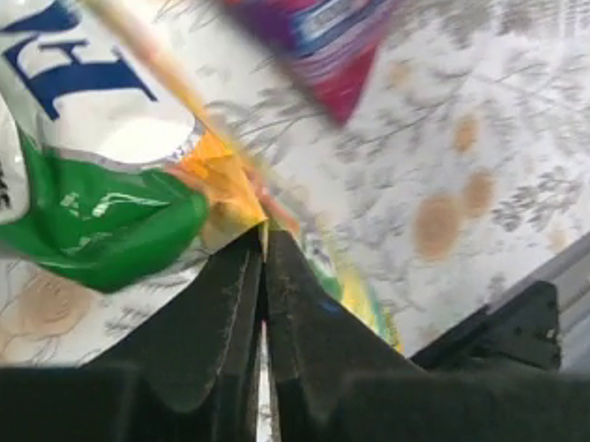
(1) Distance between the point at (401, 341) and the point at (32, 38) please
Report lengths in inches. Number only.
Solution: 12.2
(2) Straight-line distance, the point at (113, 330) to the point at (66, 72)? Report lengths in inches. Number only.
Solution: 6.8
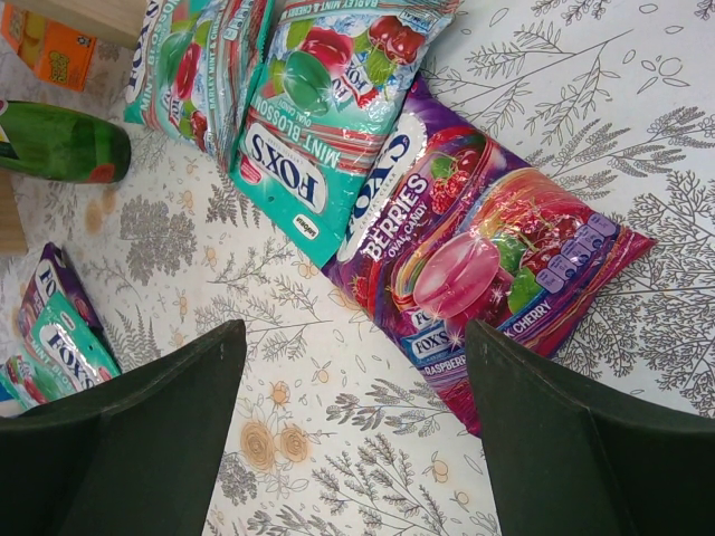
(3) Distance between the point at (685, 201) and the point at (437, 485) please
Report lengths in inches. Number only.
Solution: 7.9
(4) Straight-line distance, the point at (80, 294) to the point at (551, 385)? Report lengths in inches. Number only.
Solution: 21.4
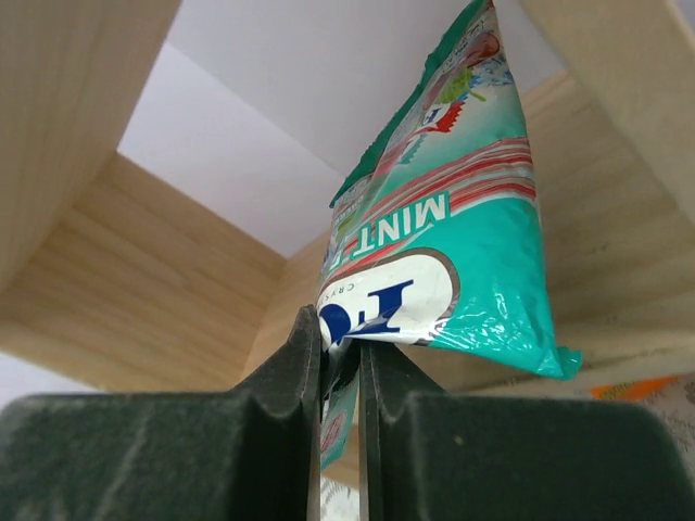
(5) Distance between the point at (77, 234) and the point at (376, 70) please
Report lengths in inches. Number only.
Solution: 14.2
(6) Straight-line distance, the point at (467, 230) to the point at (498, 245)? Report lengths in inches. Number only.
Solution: 0.3
